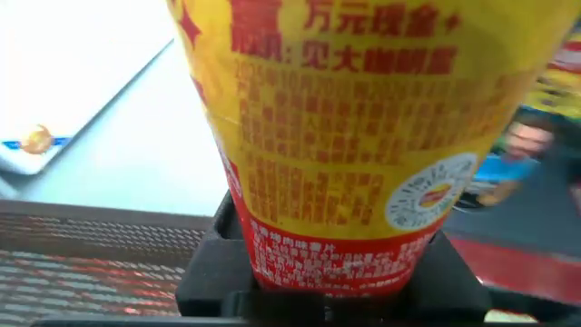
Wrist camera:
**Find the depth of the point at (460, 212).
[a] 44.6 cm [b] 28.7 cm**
b

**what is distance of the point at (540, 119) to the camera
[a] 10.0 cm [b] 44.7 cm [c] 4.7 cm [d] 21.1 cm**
d

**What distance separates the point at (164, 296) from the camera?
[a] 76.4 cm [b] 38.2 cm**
b

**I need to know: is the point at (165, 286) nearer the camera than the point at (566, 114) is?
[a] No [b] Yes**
a

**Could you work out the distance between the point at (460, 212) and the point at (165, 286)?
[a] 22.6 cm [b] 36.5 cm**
b

